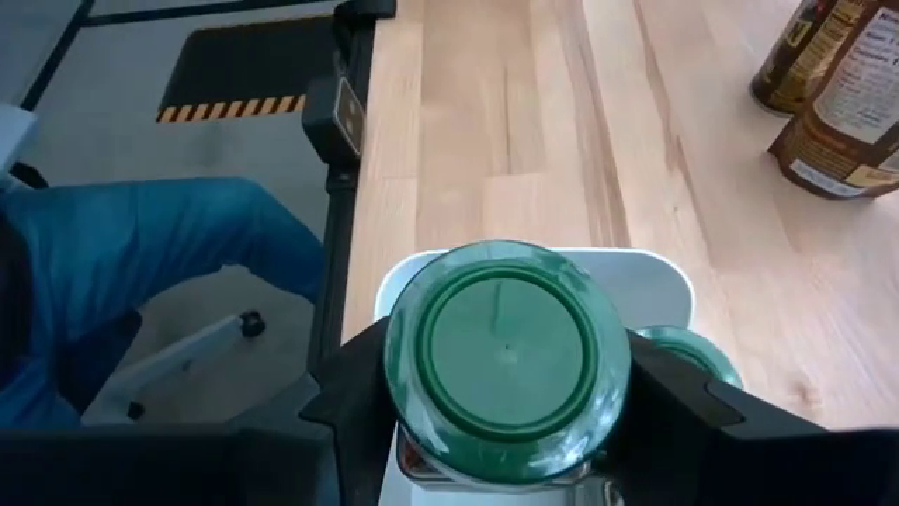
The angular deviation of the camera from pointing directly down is 27 deg.
